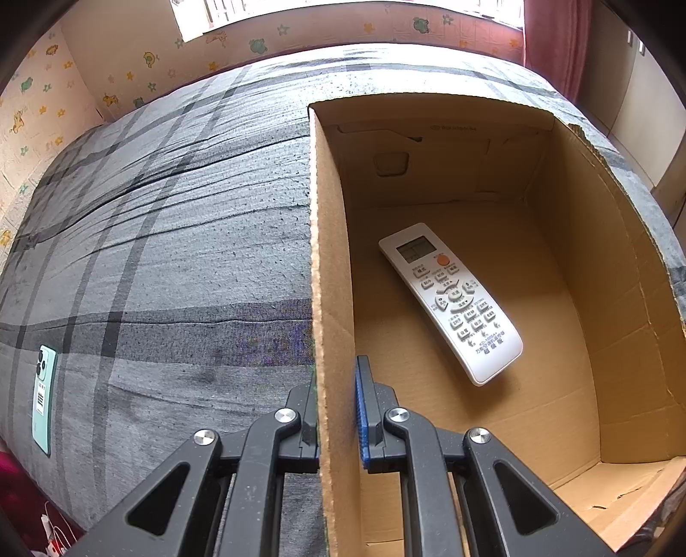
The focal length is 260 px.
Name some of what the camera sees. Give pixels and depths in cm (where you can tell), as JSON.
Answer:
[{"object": "cardboard box", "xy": [330, 257], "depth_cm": 10.4}, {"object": "mint phone", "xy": [43, 399]}]

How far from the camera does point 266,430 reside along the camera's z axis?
0.235 ft

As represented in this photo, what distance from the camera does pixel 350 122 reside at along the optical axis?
0.16m

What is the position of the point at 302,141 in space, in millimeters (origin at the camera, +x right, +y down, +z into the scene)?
(-47, -206, 307)

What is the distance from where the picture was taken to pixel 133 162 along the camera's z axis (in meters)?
0.39

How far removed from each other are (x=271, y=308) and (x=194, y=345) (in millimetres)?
76

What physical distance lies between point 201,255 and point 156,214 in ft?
0.46

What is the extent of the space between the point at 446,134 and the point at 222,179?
0.27 m

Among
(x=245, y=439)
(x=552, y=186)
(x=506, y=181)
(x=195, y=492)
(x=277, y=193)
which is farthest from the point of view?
(x=277, y=193)

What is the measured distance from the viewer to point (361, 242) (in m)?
0.22

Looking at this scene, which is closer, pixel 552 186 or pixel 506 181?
pixel 552 186

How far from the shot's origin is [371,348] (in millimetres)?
184

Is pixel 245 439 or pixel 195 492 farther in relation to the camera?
pixel 245 439

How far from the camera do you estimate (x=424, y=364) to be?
17.4 centimetres

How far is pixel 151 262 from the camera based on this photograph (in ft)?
0.82

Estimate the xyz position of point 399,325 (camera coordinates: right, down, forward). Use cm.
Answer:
(4.5, 2.2, 18.9)

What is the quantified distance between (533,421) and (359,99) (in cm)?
26.5

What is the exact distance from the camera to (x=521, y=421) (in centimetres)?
14.3
